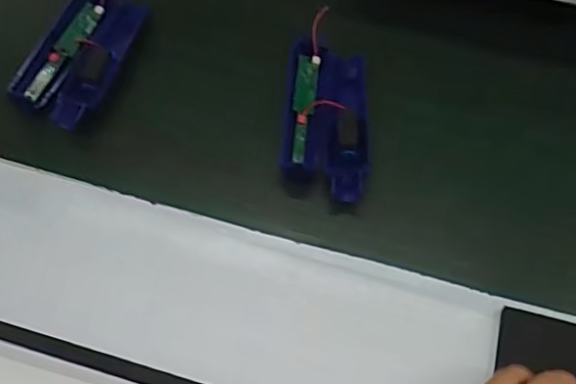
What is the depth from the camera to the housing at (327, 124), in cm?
53.3
